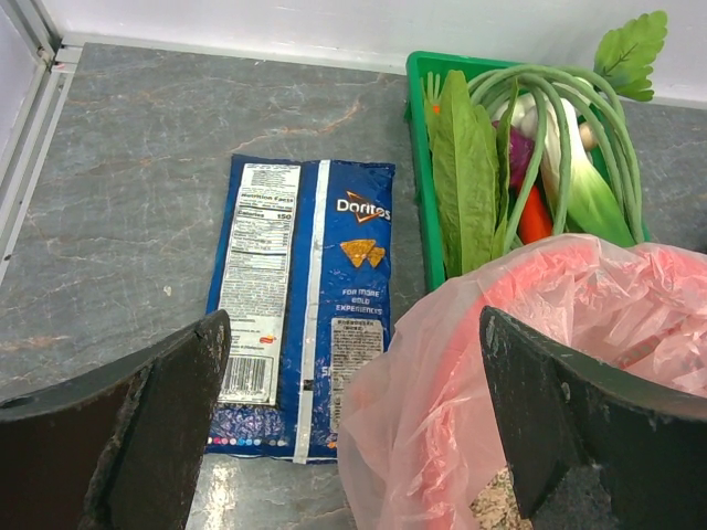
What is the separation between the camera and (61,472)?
6.5 cm

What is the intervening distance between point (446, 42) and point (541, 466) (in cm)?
60.1

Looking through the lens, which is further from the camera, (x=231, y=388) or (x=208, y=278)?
(x=208, y=278)

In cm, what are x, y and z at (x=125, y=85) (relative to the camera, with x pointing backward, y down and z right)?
(-51.5, -21.7, -28.3)

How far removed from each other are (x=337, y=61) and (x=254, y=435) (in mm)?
479

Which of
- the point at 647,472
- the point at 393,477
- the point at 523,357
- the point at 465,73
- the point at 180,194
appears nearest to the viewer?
the point at 647,472

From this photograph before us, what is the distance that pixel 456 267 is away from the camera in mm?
421

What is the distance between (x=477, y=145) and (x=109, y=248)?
0.374 m

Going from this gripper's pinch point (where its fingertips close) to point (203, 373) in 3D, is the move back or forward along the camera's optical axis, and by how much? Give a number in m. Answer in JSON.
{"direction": "back", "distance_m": 0.025}

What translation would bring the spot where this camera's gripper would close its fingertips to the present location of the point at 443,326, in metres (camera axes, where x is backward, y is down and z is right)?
(-0.060, 0.010, 0.042)

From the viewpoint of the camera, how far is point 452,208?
0.421 meters

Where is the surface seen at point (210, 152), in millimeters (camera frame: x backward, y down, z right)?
(-492, -129, -171)

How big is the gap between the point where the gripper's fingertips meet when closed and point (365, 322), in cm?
25.2

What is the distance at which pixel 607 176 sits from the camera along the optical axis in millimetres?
486

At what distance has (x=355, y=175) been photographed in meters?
0.470

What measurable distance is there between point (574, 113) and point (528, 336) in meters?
0.450

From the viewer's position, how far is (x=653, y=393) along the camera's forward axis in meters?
0.077

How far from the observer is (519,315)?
0.222 m

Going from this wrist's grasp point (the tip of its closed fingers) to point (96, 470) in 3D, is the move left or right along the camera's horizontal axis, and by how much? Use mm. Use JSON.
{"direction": "left", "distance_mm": 43}

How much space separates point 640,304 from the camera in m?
0.255

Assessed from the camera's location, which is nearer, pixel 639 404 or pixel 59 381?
pixel 639 404

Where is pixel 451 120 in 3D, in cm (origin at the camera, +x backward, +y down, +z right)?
(-41.5, -13.9, 8.7)

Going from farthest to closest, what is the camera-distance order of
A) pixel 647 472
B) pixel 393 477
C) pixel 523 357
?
1. pixel 393 477
2. pixel 523 357
3. pixel 647 472

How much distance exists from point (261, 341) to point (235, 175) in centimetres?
19.0

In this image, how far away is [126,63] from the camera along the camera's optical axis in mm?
530

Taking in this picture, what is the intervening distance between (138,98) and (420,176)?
347 mm

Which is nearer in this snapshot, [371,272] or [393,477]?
[393,477]
